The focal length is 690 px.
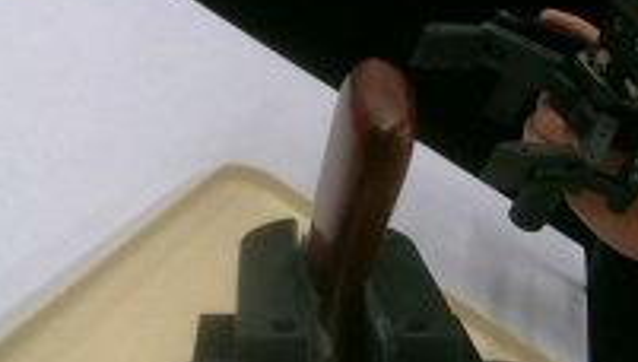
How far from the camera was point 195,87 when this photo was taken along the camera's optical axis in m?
0.49

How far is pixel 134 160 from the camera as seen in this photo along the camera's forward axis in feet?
1.26

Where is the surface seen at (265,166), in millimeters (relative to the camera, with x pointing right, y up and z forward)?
(-36, 9, 453)

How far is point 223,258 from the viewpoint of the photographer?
0.35 metres

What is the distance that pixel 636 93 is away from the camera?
373mm

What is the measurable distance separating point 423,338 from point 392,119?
0.03 meters

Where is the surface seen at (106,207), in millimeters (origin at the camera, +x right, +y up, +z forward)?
(-107, -14, 338)

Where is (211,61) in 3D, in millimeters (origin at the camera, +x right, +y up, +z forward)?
(-86, 92, 543)

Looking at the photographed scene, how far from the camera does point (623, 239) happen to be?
1.430 ft

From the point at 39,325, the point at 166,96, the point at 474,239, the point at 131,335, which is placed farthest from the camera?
the point at 474,239

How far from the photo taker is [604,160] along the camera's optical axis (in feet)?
1.21

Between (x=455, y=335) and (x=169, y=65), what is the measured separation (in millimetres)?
452

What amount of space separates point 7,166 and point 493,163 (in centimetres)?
23.0

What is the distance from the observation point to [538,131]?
402 mm

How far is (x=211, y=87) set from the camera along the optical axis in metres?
0.51

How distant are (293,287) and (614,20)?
348 millimetres

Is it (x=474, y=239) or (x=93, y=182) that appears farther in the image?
(x=474, y=239)

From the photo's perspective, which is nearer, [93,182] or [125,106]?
[93,182]

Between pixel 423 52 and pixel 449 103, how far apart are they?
32.52 inches

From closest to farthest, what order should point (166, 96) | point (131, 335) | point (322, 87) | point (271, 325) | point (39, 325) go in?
point (271, 325) → point (39, 325) → point (131, 335) → point (166, 96) → point (322, 87)

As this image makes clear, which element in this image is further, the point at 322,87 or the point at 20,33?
the point at 322,87

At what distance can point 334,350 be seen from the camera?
0.09 metres

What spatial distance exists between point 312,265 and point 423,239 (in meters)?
0.40
